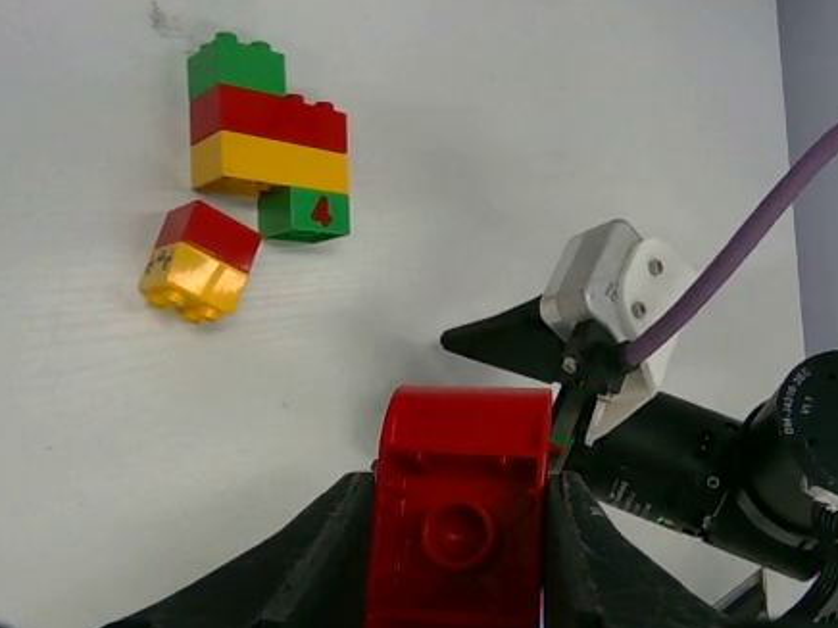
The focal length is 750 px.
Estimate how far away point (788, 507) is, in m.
0.267
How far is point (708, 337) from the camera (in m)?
0.639
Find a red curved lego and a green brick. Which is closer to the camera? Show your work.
Red curved lego: at (454, 586), depth ≈ 13.3 cm
Green brick: at (248, 66), depth ≈ 31.8 cm
Compare the depths: 13.3 < 31.8
Closer: red curved lego
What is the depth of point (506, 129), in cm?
46.9
